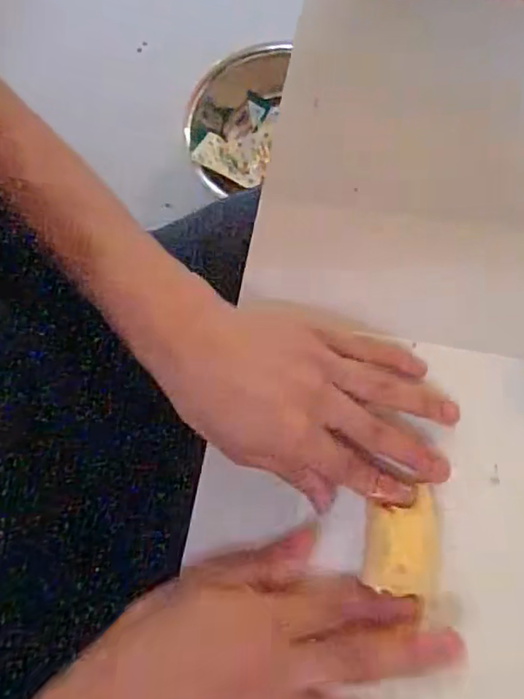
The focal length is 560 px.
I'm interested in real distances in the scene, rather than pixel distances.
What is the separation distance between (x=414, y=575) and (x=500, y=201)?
30.9 centimetres

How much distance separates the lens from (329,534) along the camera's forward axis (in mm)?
379

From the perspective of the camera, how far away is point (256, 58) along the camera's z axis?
1044 millimetres

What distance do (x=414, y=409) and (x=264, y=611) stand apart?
128 millimetres

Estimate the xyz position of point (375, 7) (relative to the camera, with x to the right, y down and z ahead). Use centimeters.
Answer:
(9.3, -28.1, 41.0)

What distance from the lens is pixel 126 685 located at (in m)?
0.31

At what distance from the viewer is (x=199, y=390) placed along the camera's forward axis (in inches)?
12.53

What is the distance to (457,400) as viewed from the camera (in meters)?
0.34

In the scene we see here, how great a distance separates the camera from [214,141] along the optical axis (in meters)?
1.07

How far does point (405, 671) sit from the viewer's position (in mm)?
300

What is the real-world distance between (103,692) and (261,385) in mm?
154

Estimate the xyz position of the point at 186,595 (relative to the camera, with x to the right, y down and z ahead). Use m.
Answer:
(-0.031, 0.117, 0.320)

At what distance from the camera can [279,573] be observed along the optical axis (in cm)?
32.2

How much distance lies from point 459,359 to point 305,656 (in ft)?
0.58

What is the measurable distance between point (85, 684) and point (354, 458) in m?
0.16

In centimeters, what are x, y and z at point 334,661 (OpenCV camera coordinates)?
(4.1, 14.8, 30.7)

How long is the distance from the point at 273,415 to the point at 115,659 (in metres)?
0.13

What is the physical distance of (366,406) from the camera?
323mm
